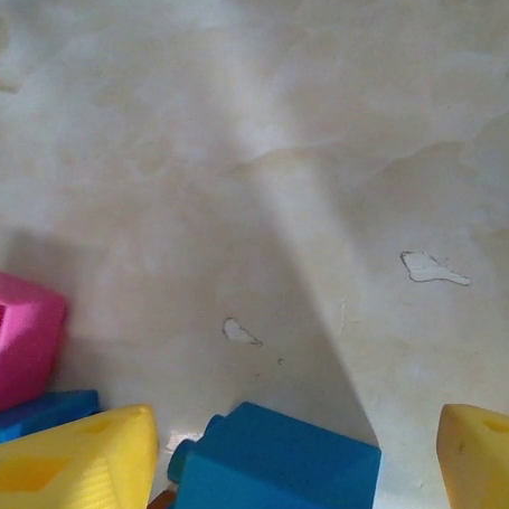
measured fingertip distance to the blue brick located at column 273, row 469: 1.0 cm
